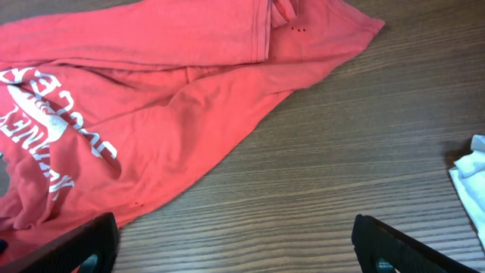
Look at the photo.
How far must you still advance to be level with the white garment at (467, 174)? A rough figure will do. 5 inches
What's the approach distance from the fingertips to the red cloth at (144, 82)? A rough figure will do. 9 inches
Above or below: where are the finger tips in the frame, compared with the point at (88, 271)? above
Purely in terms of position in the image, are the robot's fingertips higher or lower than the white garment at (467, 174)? lower
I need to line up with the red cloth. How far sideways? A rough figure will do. 5 inches to the left
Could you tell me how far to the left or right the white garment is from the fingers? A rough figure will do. 9 inches to the right
